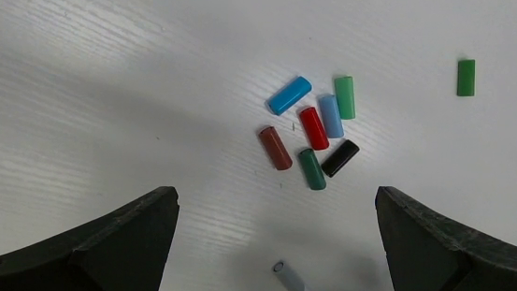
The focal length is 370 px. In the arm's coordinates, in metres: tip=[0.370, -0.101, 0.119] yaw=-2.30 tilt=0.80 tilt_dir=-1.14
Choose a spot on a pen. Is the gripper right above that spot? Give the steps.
Pen: at (284, 272)
Where the gripper would land: (223, 154)
Gap right in the picture ≈ 0.043 m
Gap up in the picture ≈ -0.093 m
Picture right, in the arm's axes = (cos(yaw), sin(yaw)) = (cos(-2.30), sin(-2.30)) = (-0.666, -0.746)
Picture up, in the arm's axes = (-sin(yaw), cos(yaw)) = (0.746, -0.666)
Move = gap right × picture right + gap up × picture up = 0.043 × (-0.666, -0.746) + (-0.093) × (0.746, -0.666) = (-0.098, 0.030) m
New position = tip + move = (0.370, -0.101) + (-0.098, 0.030) = (0.272, -0.071) m
Distance to move = √((-0.098)² + 0.030²) = 0.102 m
Lined up (within 0.02 m)? 0.102 ≥ 0.02, so no
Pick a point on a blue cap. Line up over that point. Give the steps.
Blue cap: at (328, 104)
Where the gripper would land: (223, 154)
Gap right in the picture ≈ 0.075 m
Gap up in the picture ≈ 0.032 m
Picture right, in the arm's axes = (cos(yaw), sin(yaw)) = (cos(-2.30), sin(-2.30)) = (-0.666, -0.746)
Picture up, in the arm's axes = (-sin(yaw), cos(yaw)) = (0.746, -0.666)
Move = gap right × picture right + gap up × picture up = 0.075 × (-0.666, -0.746) + 0.032 × (0.746, -0.666) = (-0.026, -0.077) m
New position = tip + move = (0.370, -0.101) + (-0.026, -0.077) = (0.344, -0.178) m
Distance to move = √((-0.026)² + (-0.077)²) = 0.081 m
Lined up before moving (within 0.02 m)? 0.081 ≥ 0.02, so no
